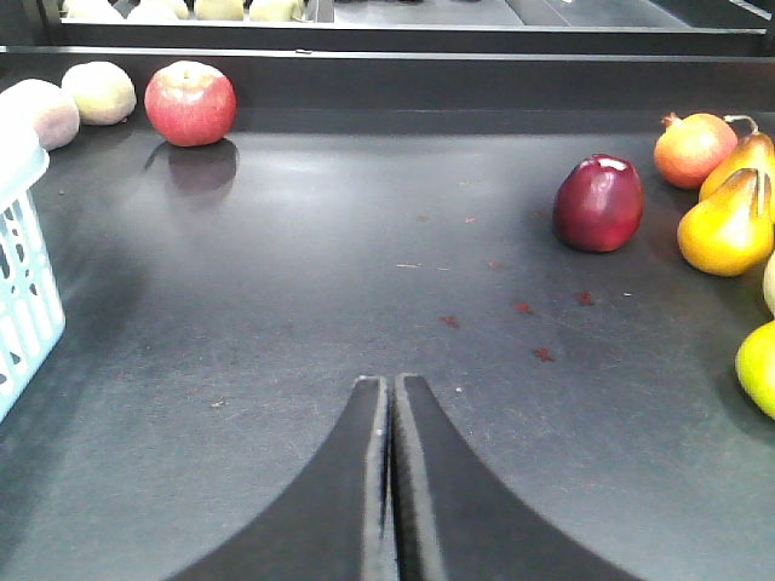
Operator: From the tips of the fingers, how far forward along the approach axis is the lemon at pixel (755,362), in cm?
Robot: Around 25.0 centimeters.
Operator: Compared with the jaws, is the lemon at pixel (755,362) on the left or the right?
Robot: Right.
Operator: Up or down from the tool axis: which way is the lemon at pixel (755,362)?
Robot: Down.
